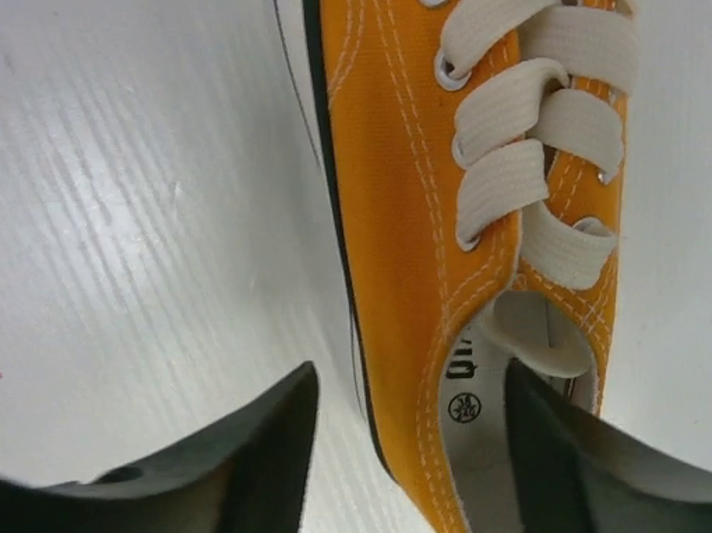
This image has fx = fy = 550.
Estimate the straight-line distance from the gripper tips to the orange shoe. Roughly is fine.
0.08 metres.
